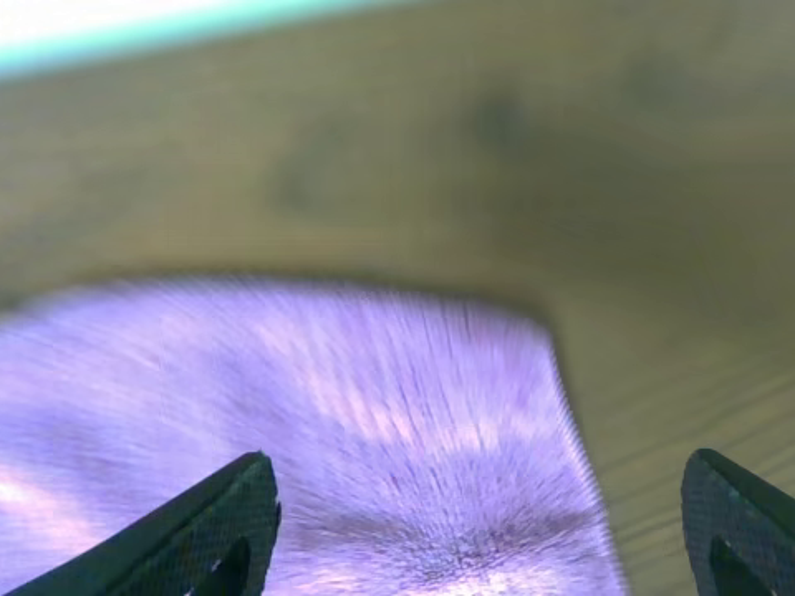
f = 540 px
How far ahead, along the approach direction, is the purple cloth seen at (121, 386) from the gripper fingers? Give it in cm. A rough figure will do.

The purple cloth is 11 cm ahead.

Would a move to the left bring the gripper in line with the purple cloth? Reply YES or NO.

YES.

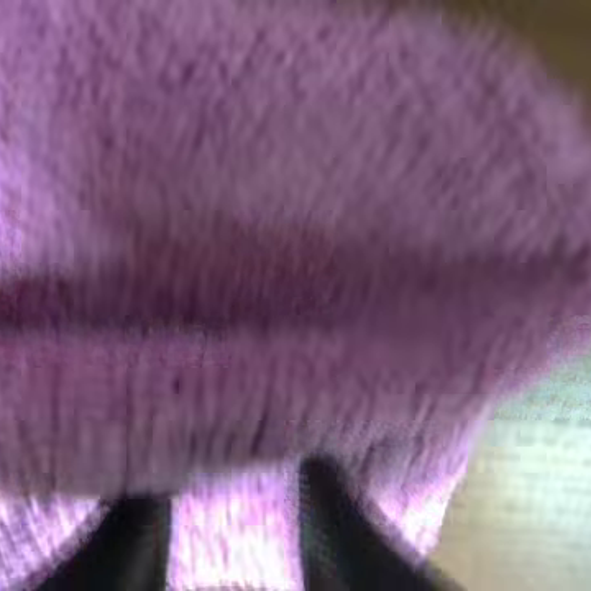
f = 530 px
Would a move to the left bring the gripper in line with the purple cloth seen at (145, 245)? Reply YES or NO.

YES.

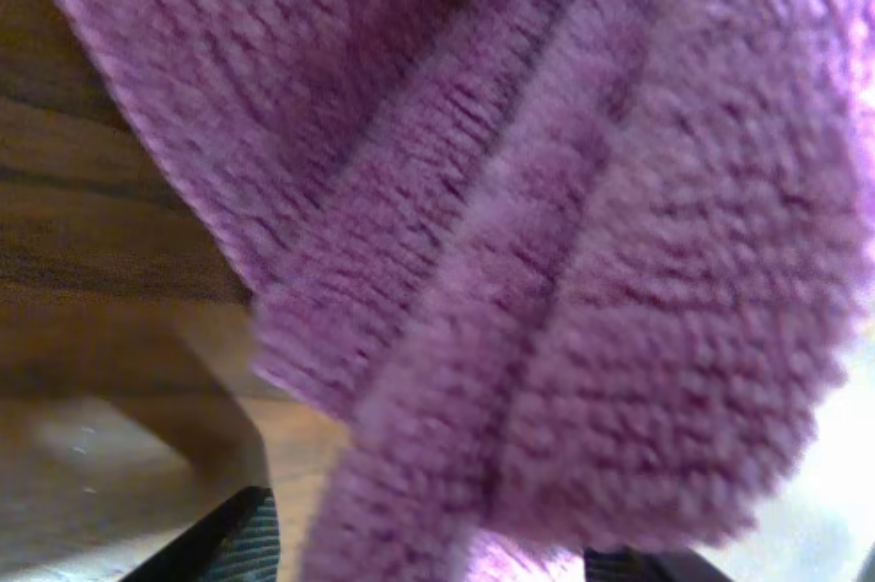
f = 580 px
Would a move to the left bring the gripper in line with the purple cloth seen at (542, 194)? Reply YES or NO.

NO.

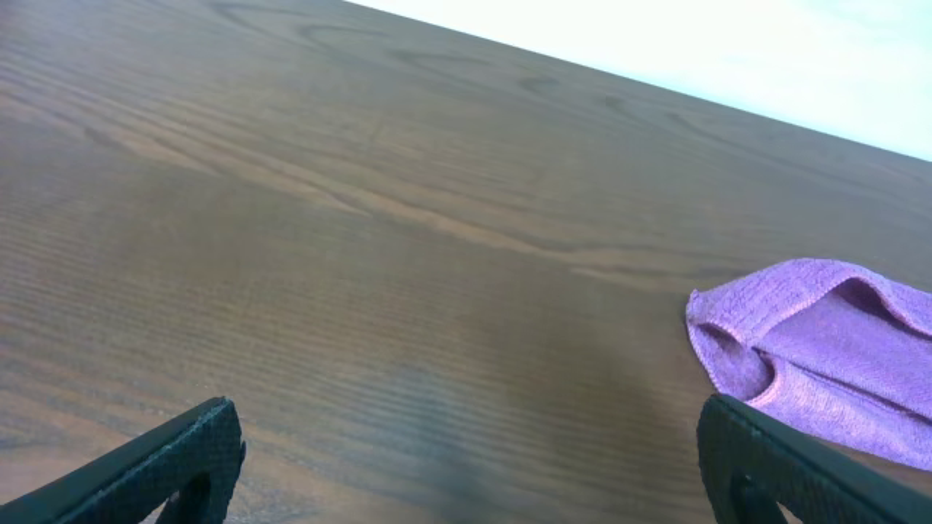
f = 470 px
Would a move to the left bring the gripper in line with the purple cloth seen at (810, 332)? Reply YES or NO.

NO.

